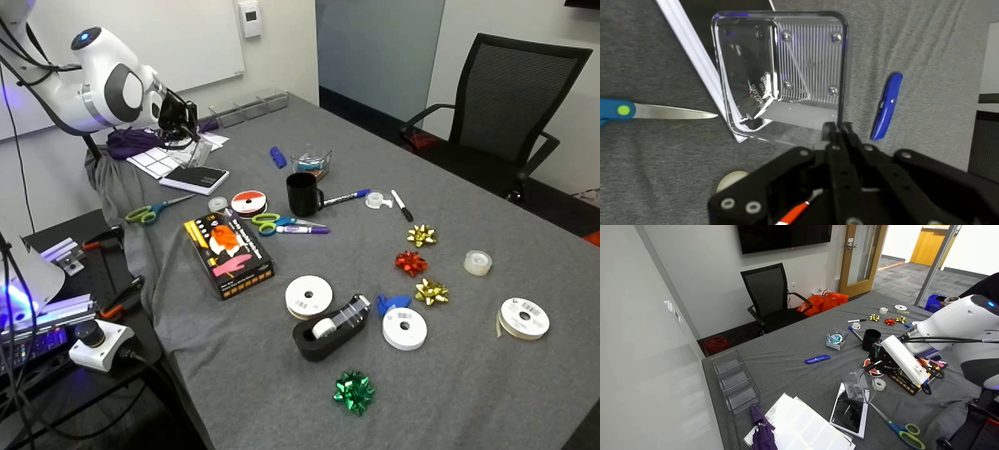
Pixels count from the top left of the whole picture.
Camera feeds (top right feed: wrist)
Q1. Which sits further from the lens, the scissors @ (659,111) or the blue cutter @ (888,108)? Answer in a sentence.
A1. Between the scissors @ (659,111) and the blue cutter @ (888,108), the one that lies farther from the camera is the blue cutter.

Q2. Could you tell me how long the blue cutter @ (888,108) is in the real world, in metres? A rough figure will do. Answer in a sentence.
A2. A ruler laid along the blue cutter @ (888,108) would read about 0.14 m.

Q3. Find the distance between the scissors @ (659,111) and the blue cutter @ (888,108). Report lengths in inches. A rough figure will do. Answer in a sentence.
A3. In the real scene, the scissors @ (659,111) and the blue cutter @ (888,108) are separated by 15 in, point to point.

